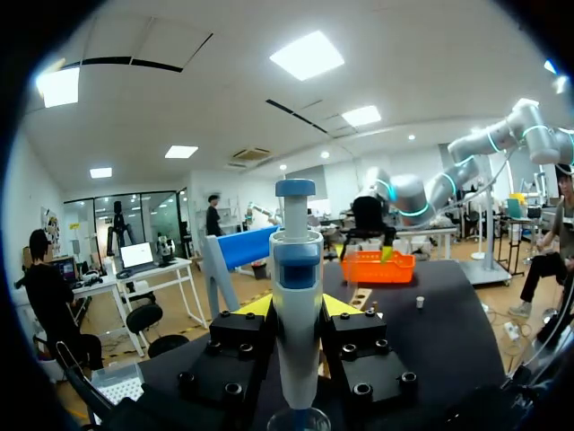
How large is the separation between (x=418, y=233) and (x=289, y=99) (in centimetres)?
232.0

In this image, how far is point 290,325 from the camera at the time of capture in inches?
3.58

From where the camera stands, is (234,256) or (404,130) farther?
(404,130)

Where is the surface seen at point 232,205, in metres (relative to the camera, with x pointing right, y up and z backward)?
(-1.796, 0.556, -5.189)

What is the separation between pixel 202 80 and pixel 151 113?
36.16 inches

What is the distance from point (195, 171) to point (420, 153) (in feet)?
20.18

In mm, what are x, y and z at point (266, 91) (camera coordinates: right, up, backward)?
(-368, 1680, -1949)

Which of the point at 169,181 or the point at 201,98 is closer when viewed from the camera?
the point at 201,98

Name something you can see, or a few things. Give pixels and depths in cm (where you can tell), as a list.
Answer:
- orange bin [377,268]
- small white stopper [419,303]: 41.2 cm

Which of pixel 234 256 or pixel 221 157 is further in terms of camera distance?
pixel 221 157

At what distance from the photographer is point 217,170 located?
16.019 ft

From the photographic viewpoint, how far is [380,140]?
12.830 feet

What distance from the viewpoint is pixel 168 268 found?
1.41 metres

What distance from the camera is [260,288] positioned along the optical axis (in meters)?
2.76

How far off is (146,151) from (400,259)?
406.2 centimetres

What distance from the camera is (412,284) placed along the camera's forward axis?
567 millimetres

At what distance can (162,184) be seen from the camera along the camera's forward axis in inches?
182.58

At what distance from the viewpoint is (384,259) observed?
0.35m
